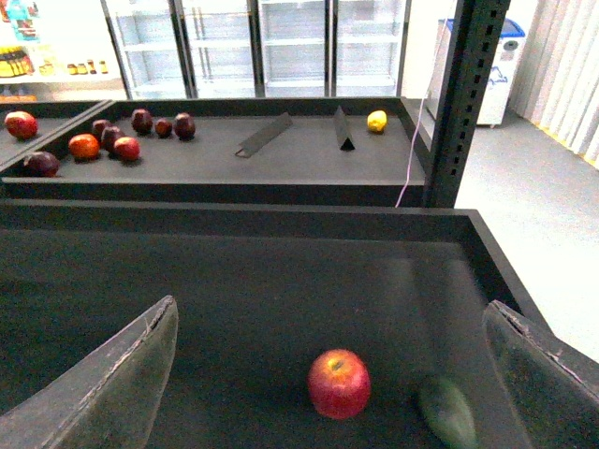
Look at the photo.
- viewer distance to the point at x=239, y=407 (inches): 19.2
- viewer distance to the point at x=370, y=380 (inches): 20.3
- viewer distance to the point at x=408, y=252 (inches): 30.3
